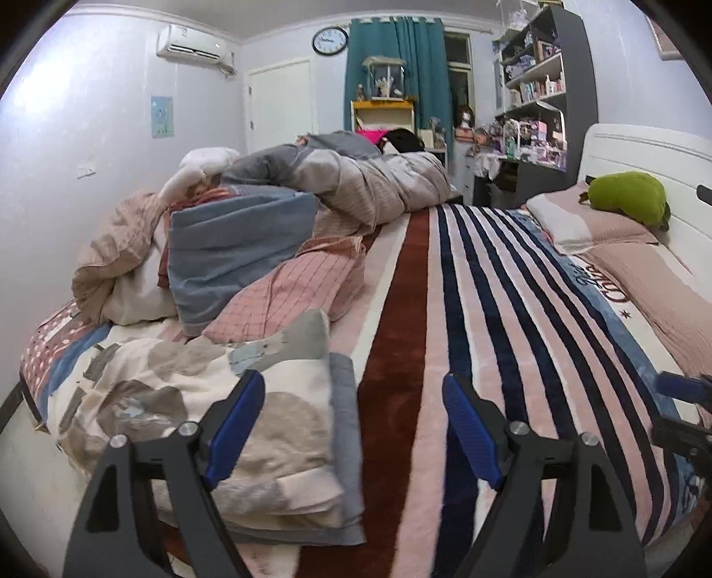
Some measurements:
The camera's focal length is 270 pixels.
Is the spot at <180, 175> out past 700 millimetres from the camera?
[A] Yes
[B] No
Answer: [B] No
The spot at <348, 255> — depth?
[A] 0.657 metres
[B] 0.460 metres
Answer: [B] 0.460 metres
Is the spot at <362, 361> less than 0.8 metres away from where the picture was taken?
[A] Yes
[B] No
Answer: [A] Yes
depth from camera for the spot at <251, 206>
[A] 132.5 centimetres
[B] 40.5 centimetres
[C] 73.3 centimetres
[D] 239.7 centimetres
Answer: [B] 40.5 centimetres
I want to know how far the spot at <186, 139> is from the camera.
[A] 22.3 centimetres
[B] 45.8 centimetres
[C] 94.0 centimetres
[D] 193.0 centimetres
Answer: [D] 193.0 centimetres
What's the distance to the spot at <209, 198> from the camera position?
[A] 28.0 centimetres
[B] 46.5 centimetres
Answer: [B] 46.5 centimetres
